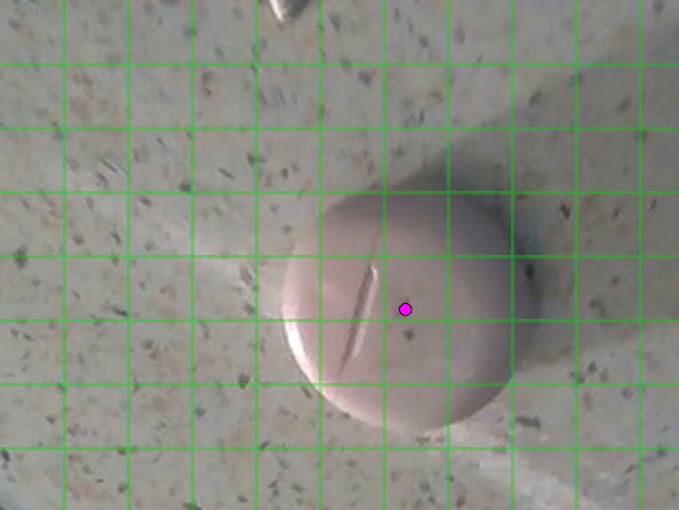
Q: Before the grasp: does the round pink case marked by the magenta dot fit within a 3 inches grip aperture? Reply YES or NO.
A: YES
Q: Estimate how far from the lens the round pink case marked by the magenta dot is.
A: The range from the camera to the round pink case marked by the magenta dot is 7.3 inches.
